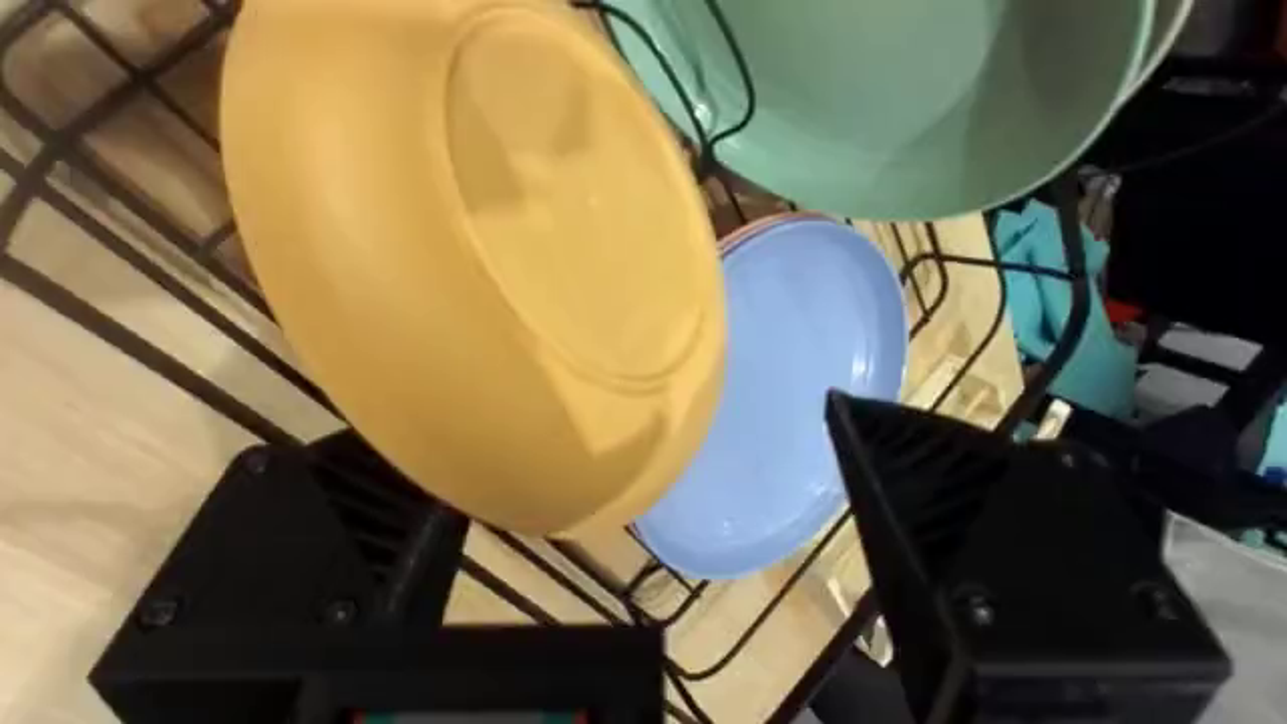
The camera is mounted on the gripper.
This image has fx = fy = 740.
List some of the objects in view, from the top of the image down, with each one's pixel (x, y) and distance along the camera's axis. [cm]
green bowl: [865, 109]; 29.3 cm
black wire dish rack: [65, 173]; 20.6 cm
blue plate: [815, 308]; 35.8 cm
teal cloth: [1098, 377]; 178.8 cm

